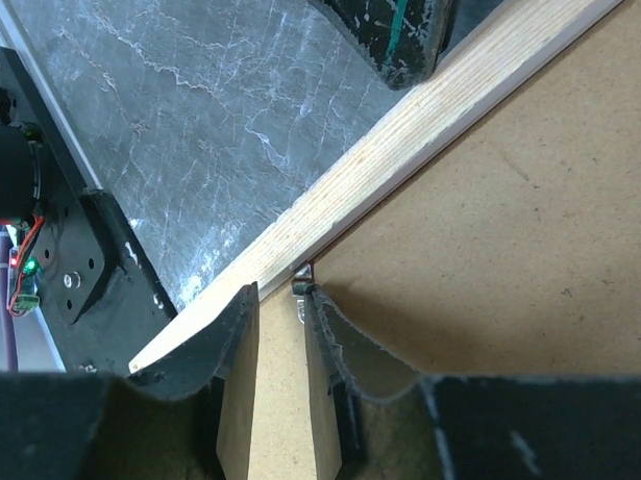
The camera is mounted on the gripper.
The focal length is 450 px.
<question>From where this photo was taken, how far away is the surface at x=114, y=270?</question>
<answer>24.1 cm</answer>
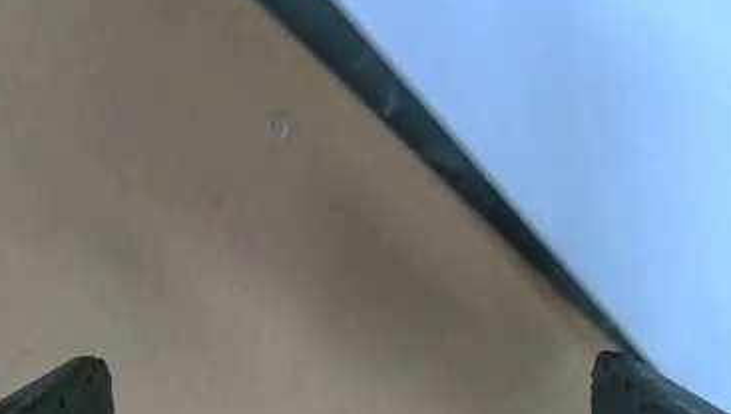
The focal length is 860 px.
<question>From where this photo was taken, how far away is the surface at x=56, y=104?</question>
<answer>16.0 cm</answer>
